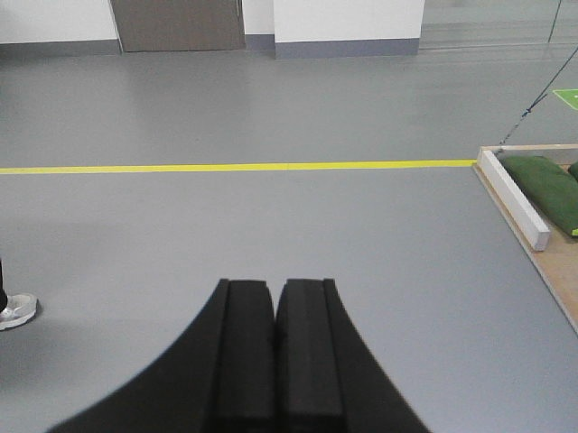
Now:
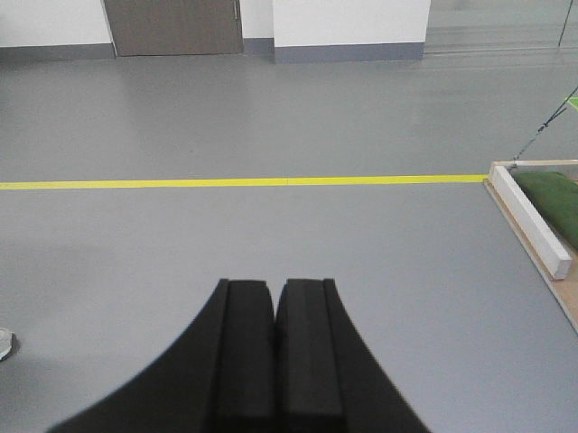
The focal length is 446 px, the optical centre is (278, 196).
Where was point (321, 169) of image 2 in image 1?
[319, 155]
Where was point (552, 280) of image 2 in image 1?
[532, 251]
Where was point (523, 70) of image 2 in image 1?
[514, 65]
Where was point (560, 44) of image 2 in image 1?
[550, 40]
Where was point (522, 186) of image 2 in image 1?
[507, 168]
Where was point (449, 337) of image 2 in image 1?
[436, 301]
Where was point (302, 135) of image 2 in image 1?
[302, 125]
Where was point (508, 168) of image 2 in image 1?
[495, 152]
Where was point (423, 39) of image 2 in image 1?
[418, 35]
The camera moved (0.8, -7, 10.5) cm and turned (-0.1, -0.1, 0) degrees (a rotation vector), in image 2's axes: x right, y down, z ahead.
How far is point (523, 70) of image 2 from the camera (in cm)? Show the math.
Match in image 1: (514, 65)
Lens distortion: small
Corrected for the turn = (514, 65) rotated by (0.1, 0.1, 0) degrees = (515, 64)
Shift in x = 515 - 523 = -8 px, too small to triangulate
Estimated depth ≈ 259.5 cm
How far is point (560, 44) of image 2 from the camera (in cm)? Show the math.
Match in image 1: (550, 40)
Lens distortion: small
Corrected for the turn = (550, 40) rotated by (0.1, 0.1, 0) degrees = (551, 39)
Shift in x = 551 - 560 = -9 px, too small to triangulate
Estimated depth ≈ 290.6 cm
